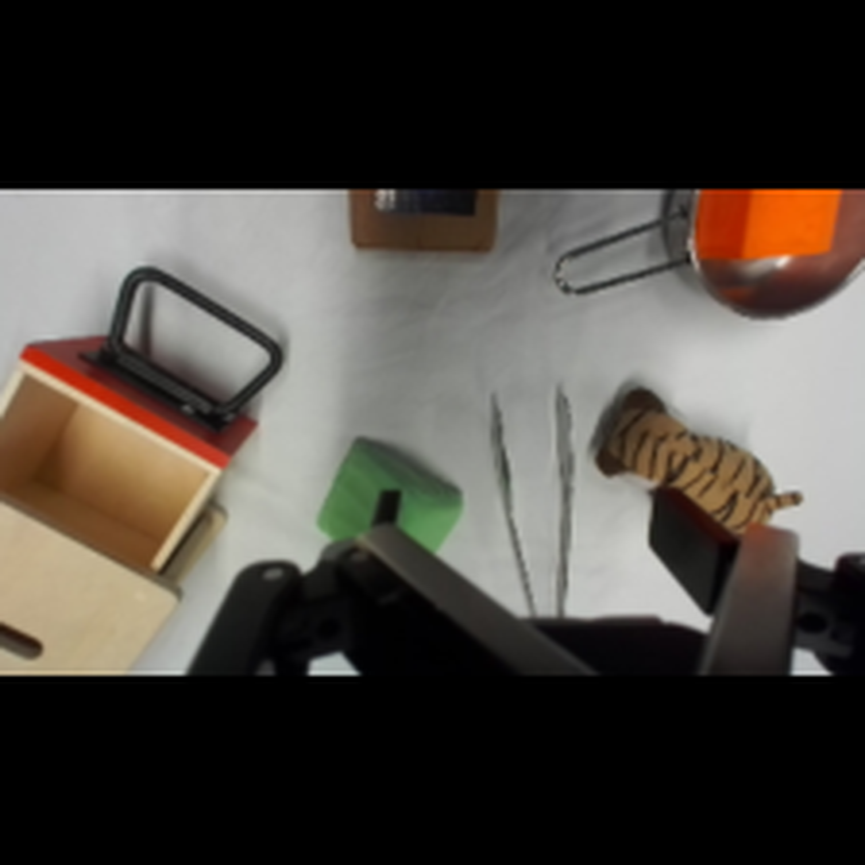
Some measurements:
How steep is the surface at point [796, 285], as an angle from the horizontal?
about 45 deg
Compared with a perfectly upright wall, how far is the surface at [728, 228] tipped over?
about 56 deg
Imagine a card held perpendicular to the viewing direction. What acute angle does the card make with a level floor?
about 19 deg
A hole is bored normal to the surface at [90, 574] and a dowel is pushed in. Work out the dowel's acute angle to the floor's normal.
about 5 deg
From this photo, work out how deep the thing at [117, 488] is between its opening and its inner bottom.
about 9 centimetres
